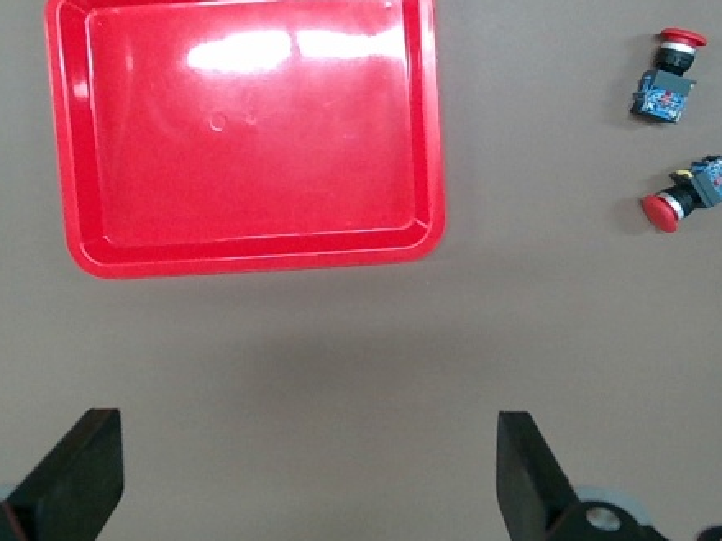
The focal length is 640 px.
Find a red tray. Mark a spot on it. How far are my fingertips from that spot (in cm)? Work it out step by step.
Where the fingertips would meet: pixel (311, 424), depth ≈ 16.4 cm
Red tray: pixel (245, 107), depth ≈ 57.0 cm
Ahead = object depth - fingertip depth = 57.0 - 16.4 = 40.6 cm
Right of the fingertips ≈ -8.5 cm
Down from the fingertips ≈ -13.1 cm
Total distance = sqrt(ahead^2 + right^2 + down^2) = sqrt(40.6^2 + (-8.5)^2 + (-13.1)^2) = 43.5 cm
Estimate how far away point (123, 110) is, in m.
0.570
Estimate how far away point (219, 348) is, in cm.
59.1
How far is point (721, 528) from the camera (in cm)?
10.0
